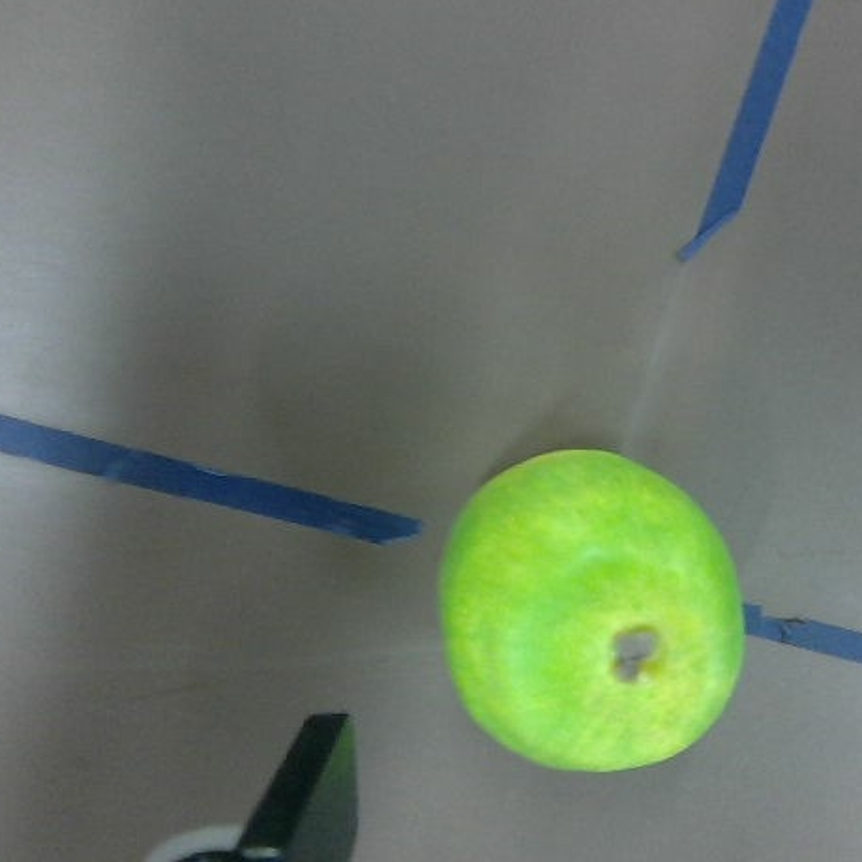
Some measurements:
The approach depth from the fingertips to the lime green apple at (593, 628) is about 4.2 cm.
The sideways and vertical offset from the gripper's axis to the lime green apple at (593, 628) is 0.2 cm to the left and 0.3 cm up.
